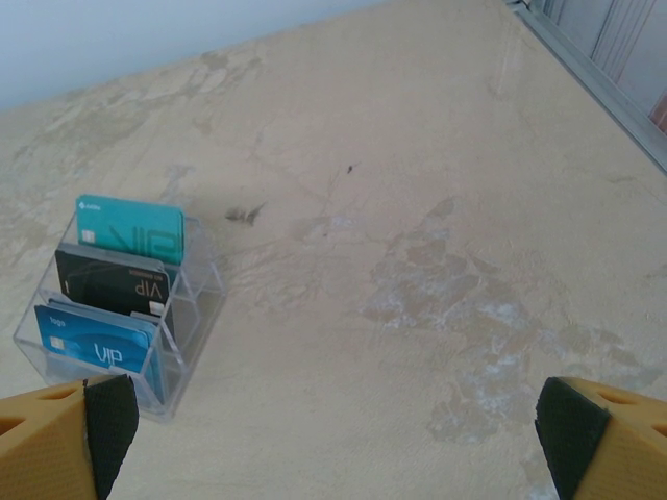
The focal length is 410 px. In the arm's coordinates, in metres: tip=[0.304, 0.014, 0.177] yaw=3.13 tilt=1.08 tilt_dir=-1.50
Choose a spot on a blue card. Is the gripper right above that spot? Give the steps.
Blue card: at (105, 339)
Going straight down, the gripper lands at: (383, 473)
Error right in the image ≈ -0.163 m
Error up in the image ≈ 0.070 m
Image right, in the arm's axes = (cos(yaw), sin(yaw)) = (cos(3.13), sin(3.13)) = (-1.000, 0.012)
Image up, in the arm's axes = (-sin(yaw), cos(yaw)) = (-0.012, -1.000)
Move = error right × image right + error up × image up = -0.163 × (-1.000, 0.012) + 0.070 × (-0.012, -1.000) = (0.162, -0.072) m
Goal = tip + move = (0.304, 0.014) + (0.162, -0.072) = (0.466, -0.058) m
Distance to move = √(0.162² + (-0.072)²) = 0.177 m
Lined up (within 0.02 m)? 0.177 ≥ 0.02, so no
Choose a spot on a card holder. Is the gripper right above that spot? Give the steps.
Card holder: at (183, 325)
Going straight down, the gripper lands at: (383, 473)
Error right in the image ≈ -0.125 m
Error up in the image ≈ 0.086 m
Image right, in the arm's axes = (cos(yaw), sin(yaw)) = (cos(3.13), sin(3.13)) = (-1.000, 0.012)
Image up, in the arm's axes = (-sin(yaw), cos(yaw)) = (-0.012, -1.000)
Move = error right × image right + error up × image up = -0.125 × (-1.000, 0.012) + 0.086 × (-0.012, -1.000) = (0.124, -0.087) m
Goal = tip + move = (0.304, 0.014) + (0.124, -0.087) = (0.428, -0.073) m
Distance to move = √(0.124² + (-0.087)²) = 0.151 m
Lined up (within 0.02 m)? 0.151 ≥ 0.02, so no
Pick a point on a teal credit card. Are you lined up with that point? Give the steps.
Teal credit card: at (138, 228)
Going straight down, the gripper lands at: (383, 473)
Error right in the image ≈ -0.149 m
Error up in the image ≈ 0.138 m
Image right, in the arm's axes = (cos(yaw), sin(yaw)) = (cos(3.13), sin(3.13)) = (-1.000, 0.012)
Image up, in the arm's axes = (-sin(yaw), cos(yaw)) = (-0.012, -1.000)
Move = error right × image right + error up × image up = -0.149 × (-1.000, 0.012) + 0.138 × (-0.012, -1.000) = (0.147, -0.140) m
Goal = tip + move = (0.304, 0.014) + (0.147, -0.140) = (0.451, -0.126) m
Distance to move = √(0.147² + (-0.140)²) = 0.203 m
Lined up (within 0.02 m)? 0.203 ≥ 0.02, so no
